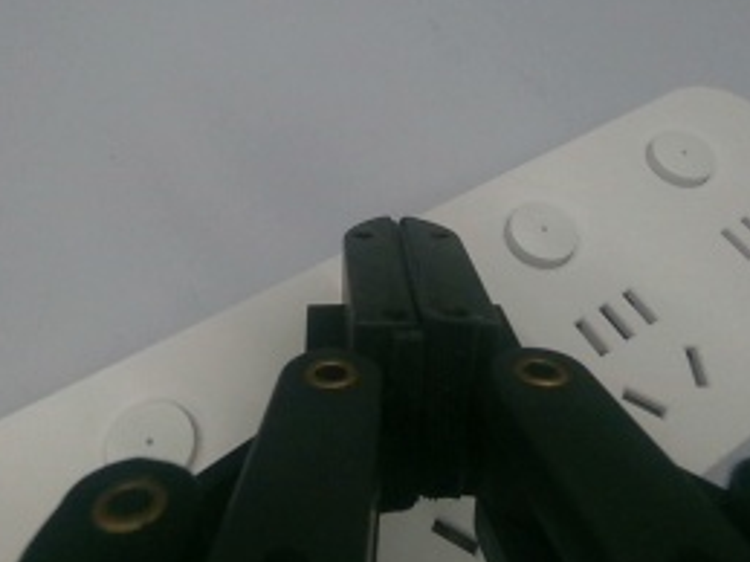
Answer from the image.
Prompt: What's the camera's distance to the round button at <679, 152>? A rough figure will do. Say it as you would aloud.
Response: Fourteen centimetres

